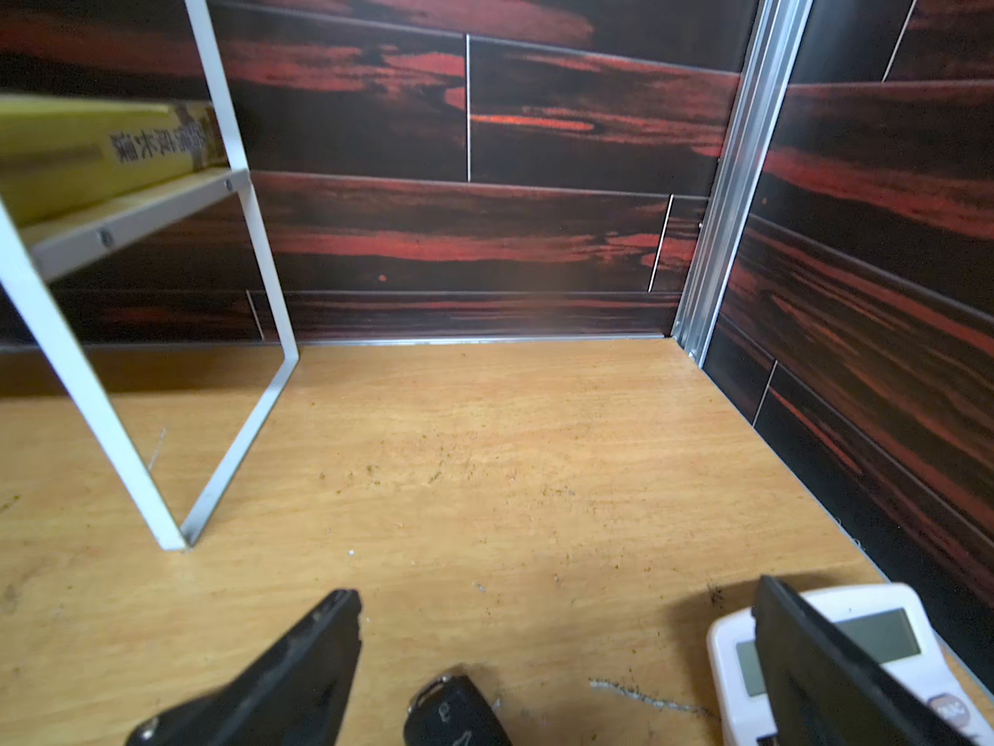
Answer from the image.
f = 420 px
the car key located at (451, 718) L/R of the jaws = Left
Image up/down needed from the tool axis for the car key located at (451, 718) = Down
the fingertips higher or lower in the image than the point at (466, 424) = Lower
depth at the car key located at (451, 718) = 0.171 m
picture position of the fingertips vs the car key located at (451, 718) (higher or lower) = Higher
